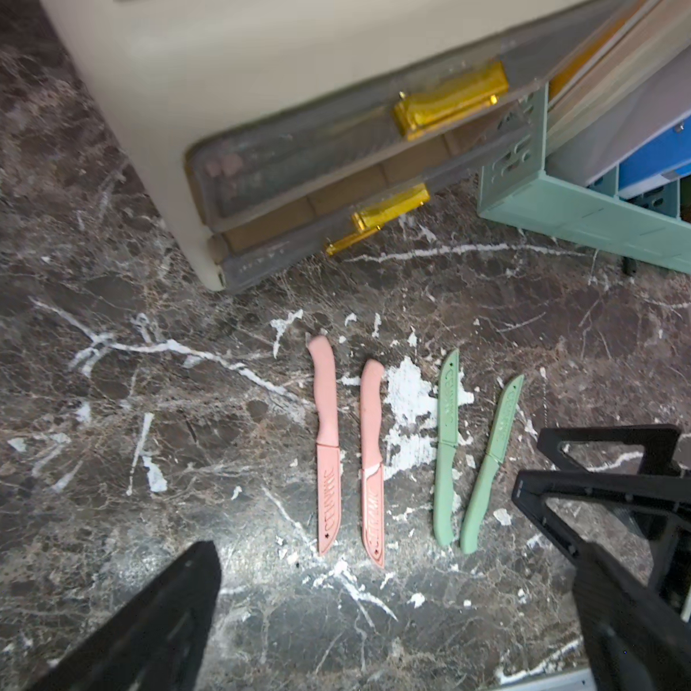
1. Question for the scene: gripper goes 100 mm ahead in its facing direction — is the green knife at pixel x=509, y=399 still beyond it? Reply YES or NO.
YES.
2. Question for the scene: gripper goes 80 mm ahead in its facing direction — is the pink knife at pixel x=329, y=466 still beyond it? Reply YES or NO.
YES.
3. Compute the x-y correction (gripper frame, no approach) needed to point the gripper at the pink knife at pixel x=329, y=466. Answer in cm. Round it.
Left by 5 cm, down by 14 cm.
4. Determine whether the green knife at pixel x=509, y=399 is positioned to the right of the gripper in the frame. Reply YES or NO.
YES.
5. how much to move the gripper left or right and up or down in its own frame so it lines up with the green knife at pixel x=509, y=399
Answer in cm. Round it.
Right by 12 cm, down by 14 cm.
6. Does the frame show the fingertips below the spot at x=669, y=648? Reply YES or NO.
NO.
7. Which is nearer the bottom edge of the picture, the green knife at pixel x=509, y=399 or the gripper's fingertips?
The gripper's fingertips.
